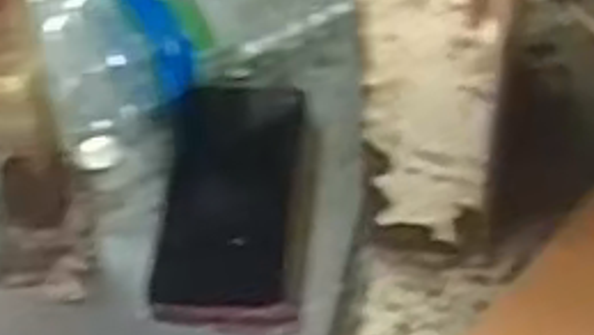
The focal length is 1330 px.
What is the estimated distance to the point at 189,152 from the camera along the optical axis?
76.4 centimetres

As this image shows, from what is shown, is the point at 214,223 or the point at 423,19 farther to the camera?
the point at 214,223

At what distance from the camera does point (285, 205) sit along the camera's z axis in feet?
2.437

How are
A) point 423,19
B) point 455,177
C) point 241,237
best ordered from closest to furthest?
point 423,19 < point 455,177 < point 241,237

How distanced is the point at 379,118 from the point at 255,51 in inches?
8.27

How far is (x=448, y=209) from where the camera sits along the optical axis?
0.678 m

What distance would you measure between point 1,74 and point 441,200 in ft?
0.736

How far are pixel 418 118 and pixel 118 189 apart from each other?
23.2 centimetres

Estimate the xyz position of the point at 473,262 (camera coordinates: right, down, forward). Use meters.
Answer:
(0.094, 0.051, 0.706)

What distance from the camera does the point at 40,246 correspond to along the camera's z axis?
0.734m

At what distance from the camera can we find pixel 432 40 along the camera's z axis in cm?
59.2

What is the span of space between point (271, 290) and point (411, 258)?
7.7 centimetres

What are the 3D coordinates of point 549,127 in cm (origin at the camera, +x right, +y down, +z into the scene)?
(15.1, -2.4, 78.5)

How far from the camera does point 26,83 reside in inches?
26.14

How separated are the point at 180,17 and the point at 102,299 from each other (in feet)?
0.540

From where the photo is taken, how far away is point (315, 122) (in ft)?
2.581

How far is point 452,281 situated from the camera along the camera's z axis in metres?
0.698

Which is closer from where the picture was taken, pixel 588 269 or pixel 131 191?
pixel 588 269

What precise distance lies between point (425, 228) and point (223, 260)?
112 mm

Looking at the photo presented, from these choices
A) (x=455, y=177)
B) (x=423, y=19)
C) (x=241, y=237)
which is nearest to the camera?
(x=423, y=19)

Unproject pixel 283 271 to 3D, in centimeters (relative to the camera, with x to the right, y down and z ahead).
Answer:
(-0.7, 5.6, 71.5)

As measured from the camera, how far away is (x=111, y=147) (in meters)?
0.801
